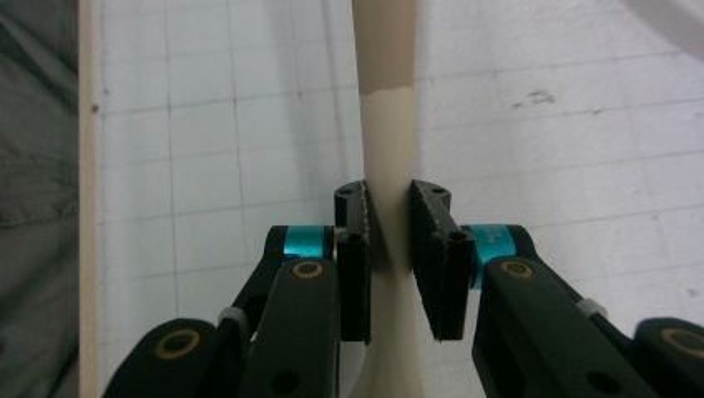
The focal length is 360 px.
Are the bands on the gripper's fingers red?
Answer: No, the bands on the gripper's fingers are shiny teal blue.
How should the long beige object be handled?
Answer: Grip it firmly around its narrow shaft and keep it steady so it doesn't twist or slip.
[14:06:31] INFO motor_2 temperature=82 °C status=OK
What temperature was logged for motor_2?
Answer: 82 °C
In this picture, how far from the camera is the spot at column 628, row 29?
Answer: about 14 centimetres
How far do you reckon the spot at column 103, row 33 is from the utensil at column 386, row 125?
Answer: about 12 centimetres
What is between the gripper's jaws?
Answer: A long beige object with a darker tan end, which looks like a utensil handle, is between the jaws.
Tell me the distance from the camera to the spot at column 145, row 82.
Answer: about 13 centimetres
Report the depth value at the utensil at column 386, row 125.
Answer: about 9 centimetres
